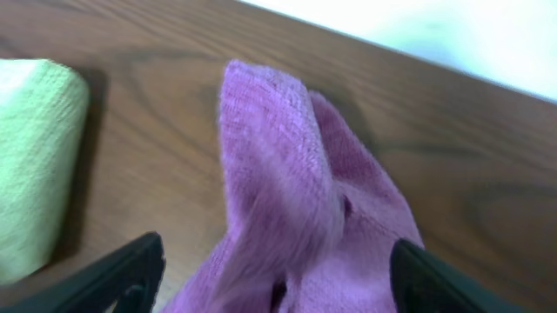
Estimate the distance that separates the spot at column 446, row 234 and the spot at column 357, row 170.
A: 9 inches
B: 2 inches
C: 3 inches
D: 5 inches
C
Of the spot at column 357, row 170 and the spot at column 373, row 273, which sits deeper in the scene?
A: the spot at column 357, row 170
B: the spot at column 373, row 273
A
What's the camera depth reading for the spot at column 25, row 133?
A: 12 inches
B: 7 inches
B
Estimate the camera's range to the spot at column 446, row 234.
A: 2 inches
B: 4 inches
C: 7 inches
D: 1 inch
C
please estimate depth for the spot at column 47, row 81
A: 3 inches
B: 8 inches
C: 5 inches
B
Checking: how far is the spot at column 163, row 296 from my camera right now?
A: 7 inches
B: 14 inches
A
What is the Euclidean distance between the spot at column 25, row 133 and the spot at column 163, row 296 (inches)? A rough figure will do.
5 inches
